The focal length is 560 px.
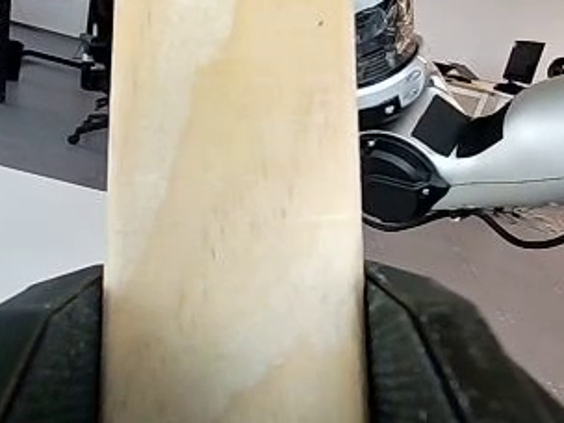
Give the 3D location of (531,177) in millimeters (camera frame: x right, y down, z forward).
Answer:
(134, -18, 327)

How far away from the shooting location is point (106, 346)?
7.9cm

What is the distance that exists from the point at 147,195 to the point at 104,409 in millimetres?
32

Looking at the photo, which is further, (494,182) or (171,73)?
(494,182)

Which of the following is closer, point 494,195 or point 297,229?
point 297,229

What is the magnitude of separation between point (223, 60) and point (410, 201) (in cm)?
27.5

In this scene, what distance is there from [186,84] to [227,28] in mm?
11

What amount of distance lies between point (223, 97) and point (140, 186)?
2.0 cm

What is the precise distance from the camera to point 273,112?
90 millimetres

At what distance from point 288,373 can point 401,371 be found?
1.6 cm

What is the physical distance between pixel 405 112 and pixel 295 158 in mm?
267

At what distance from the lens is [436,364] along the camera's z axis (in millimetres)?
67

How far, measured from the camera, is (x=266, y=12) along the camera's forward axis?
0.306 ft

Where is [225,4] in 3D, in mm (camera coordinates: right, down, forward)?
(-9, -34, 93)

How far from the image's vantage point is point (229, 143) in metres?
0.09

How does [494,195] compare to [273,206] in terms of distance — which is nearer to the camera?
[273,206]

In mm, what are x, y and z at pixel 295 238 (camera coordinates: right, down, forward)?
(2, 4, 85)

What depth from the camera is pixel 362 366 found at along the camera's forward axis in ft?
0.27

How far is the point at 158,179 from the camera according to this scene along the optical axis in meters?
0.09

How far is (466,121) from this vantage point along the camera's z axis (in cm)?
35.0

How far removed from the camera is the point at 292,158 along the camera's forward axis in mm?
89
